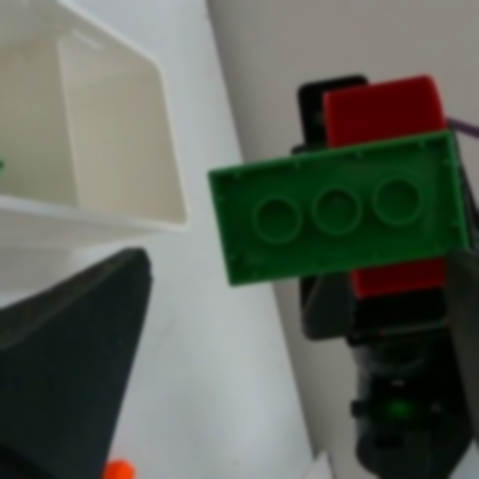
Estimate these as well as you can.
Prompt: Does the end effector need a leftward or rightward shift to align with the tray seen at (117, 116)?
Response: left

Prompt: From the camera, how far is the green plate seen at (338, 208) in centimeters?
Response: 15.3

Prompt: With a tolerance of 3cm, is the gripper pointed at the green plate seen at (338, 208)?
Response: yes

